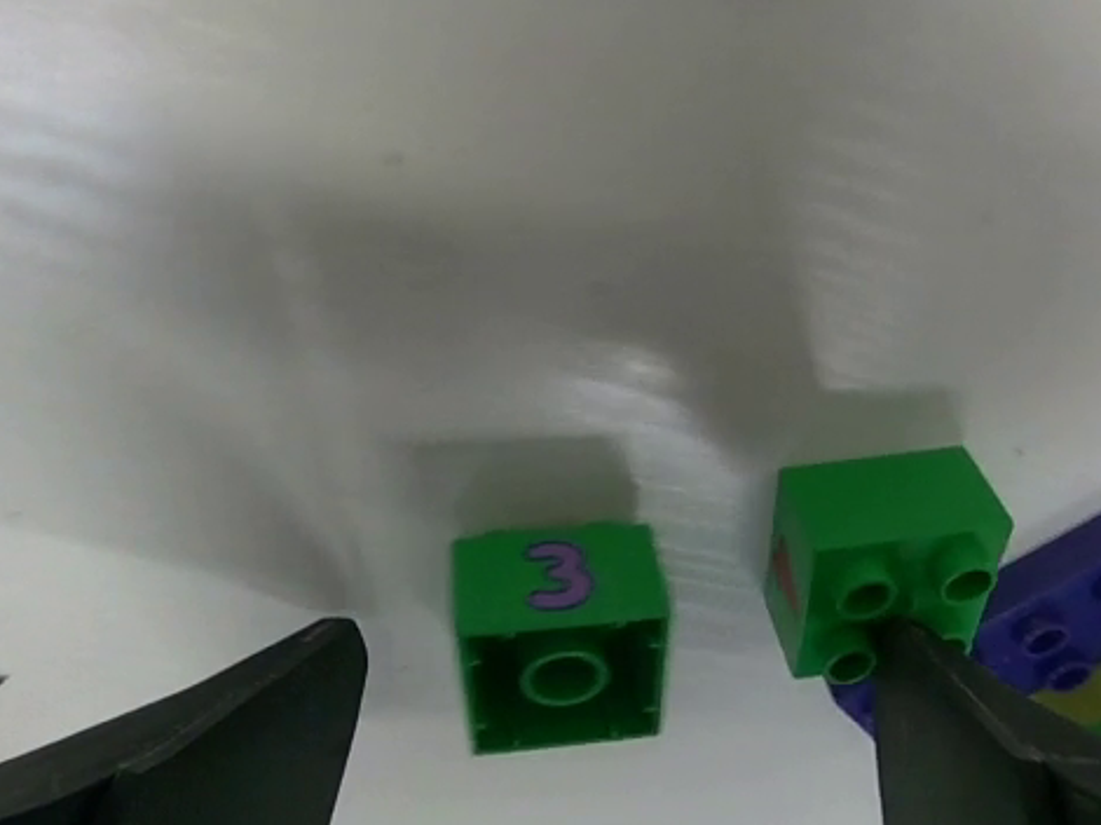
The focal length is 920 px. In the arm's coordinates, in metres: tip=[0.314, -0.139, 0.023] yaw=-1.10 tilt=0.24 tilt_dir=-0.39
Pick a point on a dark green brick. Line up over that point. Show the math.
Dark green brick: at (558, 605)
Where the gripper would land: (585, 645)
Gap right in the picture ≈ -0.004 m
Gap up in the picture ≈ 0.014 m
Picture right, in the arm's axes = (cos(yaw), sin(yaw)) = (cos(-1.10), sin(-1.10)) = (0.454, -0.891)
Picture up, in the arm's axes = (-sin(yaw), cos(yaw)) = (0.891, 0.454)
Move = gap right · picture right + gap up · picture up = -0.004 · (0.454, -0.891) + 0.014 · (0.891, 0.454) = (0.011, 0.010) m
Goal = tip + move = (0.314, -0.139) + (0.011, 0.010) = (0.325, -0.129) m
Length of the move = √(0.011² + 0.010²) = 0.015 m
Lined up before moving (within 0.02 m)? 0.015 < 0.02, so yes
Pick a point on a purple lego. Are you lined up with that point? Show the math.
Purple lego: at (1083, 598)
Where the gripper would land: (585, 645)
Gap right in the picture ≈ 0.093 m
Gap up in the picture ≈ -0.008 m (as if seen from straight overhead; perspective puts the point's pixel above the landing spot)
Picture right, in the arm's axes = (cos(yaw), sin(yaw)) = (cos(-1.10), sin(-1.10)) = (0.454, -0.891)
Picture up, in the arm's axes = (-sin(yaw), cos(yaw)) = (0.891, 0.454)
Move = gap right · picture right + gap up · picture up = 0.093 · (0.454, -0.891) + (-0.008) · (0.891, 0.454) = (0.035, -0.086) m
Goal = tip + move = (0.314, -0.139) + (0.035, -0.086) = (0.349, -0.225) m
Length of the move = √(0.035² + (-0.086)²) = 0.093 m
Lined up (within 0.02 m)? 0.093 ≥ 0.02, so no
